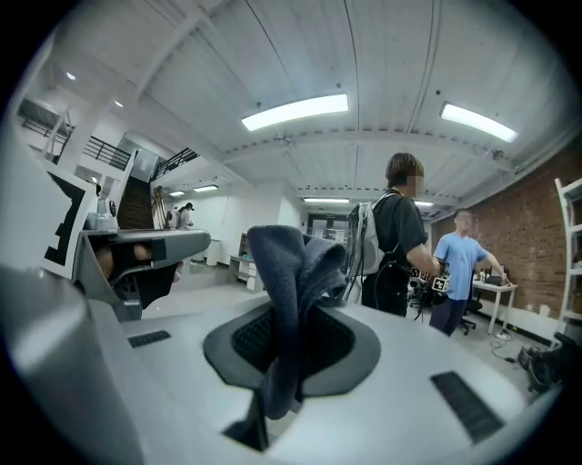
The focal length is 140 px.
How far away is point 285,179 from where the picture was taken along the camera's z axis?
137.09 inches

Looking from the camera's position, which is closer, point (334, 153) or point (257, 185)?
point (334, 153)

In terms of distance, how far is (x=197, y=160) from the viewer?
2.94m

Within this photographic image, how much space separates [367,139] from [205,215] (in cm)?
493.0

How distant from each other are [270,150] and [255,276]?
8.135ft

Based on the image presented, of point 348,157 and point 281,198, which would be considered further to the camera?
point 281,198

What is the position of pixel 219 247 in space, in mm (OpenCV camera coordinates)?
(-2109, 555, 3508)

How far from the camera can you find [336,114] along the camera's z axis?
1.47 metres

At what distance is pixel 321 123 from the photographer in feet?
5.41

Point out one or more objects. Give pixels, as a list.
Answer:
- cloth (290, 273)

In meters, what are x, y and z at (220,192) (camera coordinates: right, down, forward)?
(-2.480, -1.154, 4.138)

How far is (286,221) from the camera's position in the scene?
3714 mm

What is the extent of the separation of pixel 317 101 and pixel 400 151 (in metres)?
1.76

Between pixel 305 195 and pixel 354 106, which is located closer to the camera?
pixel 354 106

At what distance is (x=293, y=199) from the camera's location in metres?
4.03

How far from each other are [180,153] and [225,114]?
4.26 meters

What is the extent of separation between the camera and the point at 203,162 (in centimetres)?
280.8

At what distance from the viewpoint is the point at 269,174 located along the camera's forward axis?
3340 millimetres
